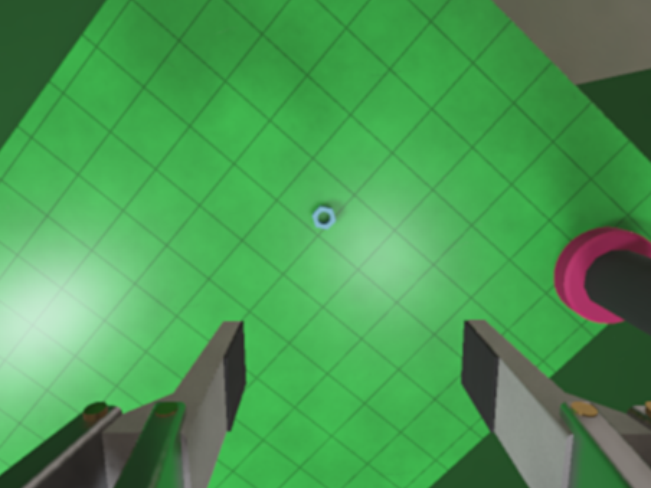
Input: Sighting down the gripper, is the nut within 2.9 centimeters of that line? Reply YES or NO.
Output: YES
Input: left/right + up/down from the tool axis to point (144, 173)
(in centimetres)
Output: 17.4 centimeters to the left and 4.8 centimeters up.
Input: Is point (12, 163) right of the gripper or left of it?
Output: Pretty sure it's left.
